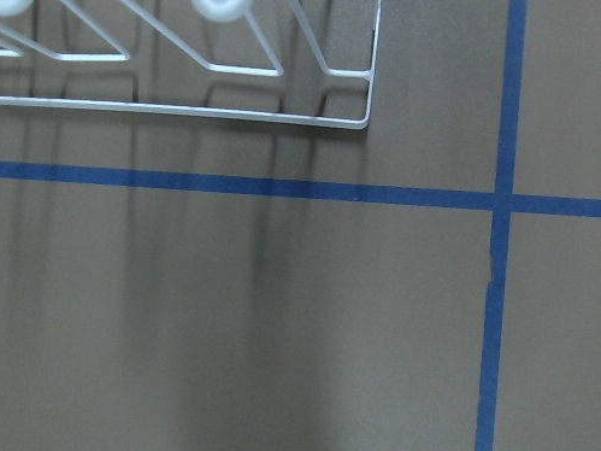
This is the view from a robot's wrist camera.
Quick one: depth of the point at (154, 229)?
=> roughly 33 cm
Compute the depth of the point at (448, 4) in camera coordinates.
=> roughly 31 cm
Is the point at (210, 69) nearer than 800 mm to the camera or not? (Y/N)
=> Y
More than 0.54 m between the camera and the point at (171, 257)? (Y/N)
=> N
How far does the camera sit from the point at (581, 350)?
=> roughly 30 cm
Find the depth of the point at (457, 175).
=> roughly 31 cm
